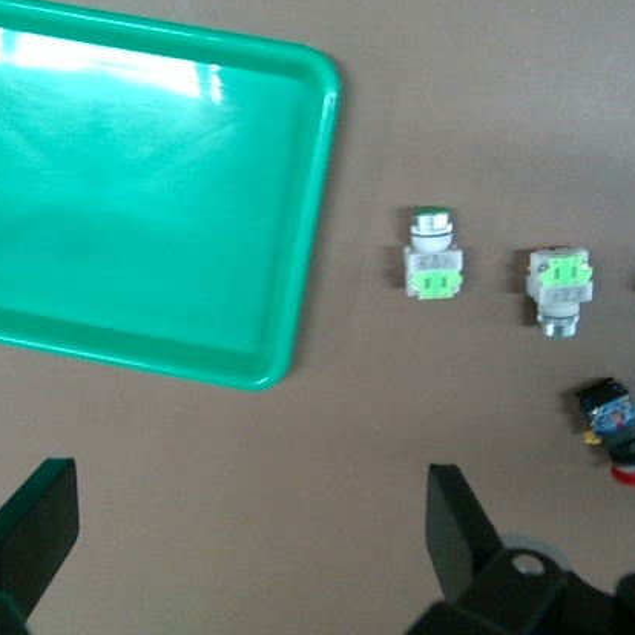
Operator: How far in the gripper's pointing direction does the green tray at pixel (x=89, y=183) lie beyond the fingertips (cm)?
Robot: About 28.9 cm.
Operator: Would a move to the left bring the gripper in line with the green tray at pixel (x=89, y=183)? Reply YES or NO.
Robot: YES.
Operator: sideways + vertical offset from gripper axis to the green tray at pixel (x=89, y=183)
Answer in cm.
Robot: Left 14.0 cm / up 10.5 cm.
